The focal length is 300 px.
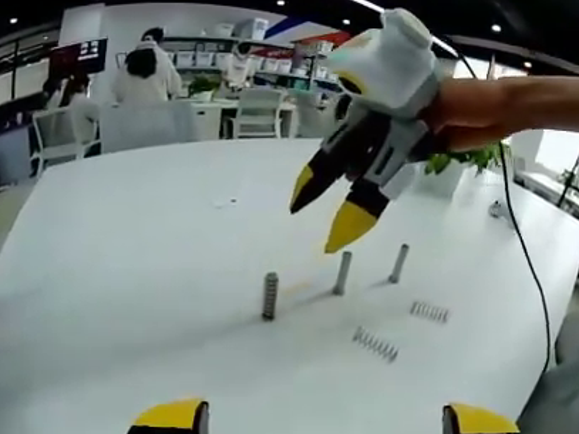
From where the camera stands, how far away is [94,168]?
2.554 ft

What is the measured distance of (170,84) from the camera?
2222mm

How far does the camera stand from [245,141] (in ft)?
3.862

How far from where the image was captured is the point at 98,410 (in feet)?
0.606

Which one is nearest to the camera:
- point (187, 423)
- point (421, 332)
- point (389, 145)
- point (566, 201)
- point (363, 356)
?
point (187, 423)

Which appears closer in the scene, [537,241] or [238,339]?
[238,339]

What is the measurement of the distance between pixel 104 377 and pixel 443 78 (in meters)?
0.402

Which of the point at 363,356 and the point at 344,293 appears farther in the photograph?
the point at 344,293

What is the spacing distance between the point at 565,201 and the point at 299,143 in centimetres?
283.3

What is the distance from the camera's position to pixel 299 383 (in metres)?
0.245

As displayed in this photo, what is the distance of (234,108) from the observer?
9.959 ft

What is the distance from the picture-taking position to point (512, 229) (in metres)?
0.723

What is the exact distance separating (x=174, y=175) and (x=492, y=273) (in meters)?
0.757

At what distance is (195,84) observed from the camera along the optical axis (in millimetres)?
3310

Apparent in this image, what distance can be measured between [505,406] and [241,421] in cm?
27.7

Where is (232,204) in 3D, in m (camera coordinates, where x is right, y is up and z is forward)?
(-0.114, 0.027, 0.596)

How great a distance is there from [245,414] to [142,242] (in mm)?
325

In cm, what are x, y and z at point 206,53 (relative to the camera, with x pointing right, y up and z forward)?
(-155.0, 298.5, 472.8)

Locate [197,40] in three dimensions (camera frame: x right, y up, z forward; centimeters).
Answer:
(-173.8, 322.4, 458.6)

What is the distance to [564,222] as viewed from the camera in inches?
40.64

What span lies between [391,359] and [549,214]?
4.788ft

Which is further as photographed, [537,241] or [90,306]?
[537,241]

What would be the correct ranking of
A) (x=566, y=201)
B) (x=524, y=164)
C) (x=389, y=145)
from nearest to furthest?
(x=389, y=145), (x=566, y=201), (x=524, y=164)
